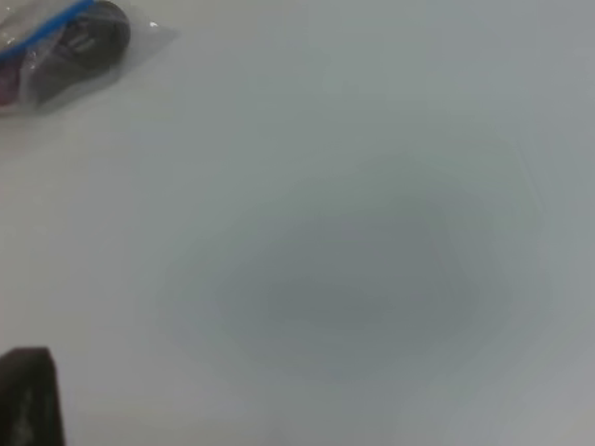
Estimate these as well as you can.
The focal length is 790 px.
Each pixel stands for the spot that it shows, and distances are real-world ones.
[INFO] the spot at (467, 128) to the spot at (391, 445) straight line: 21 cm
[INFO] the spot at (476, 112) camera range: 49 cm
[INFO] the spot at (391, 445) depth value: 36 cm
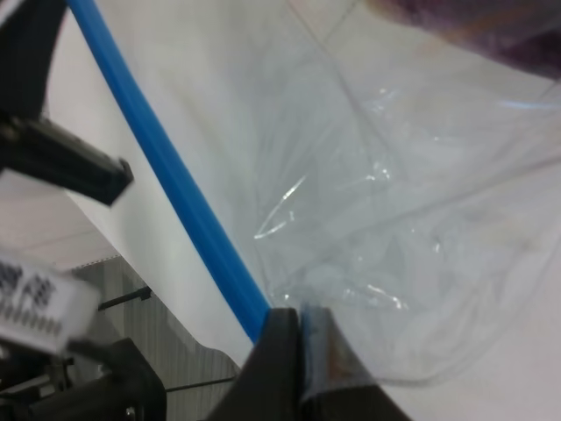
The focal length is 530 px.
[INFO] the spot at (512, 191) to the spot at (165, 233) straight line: 33 cm
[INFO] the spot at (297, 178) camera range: 33 cm
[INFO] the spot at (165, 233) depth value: 48 cm
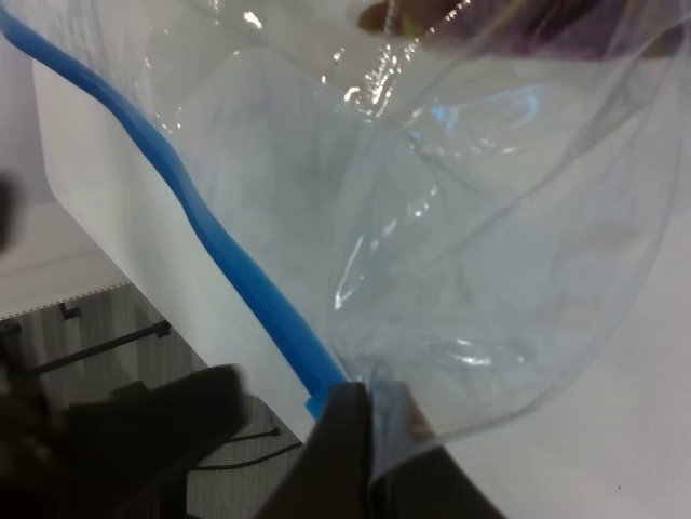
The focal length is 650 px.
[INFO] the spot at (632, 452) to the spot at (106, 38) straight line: 44 cm
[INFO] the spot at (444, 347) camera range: 30 cm
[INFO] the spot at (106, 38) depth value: 49 cm
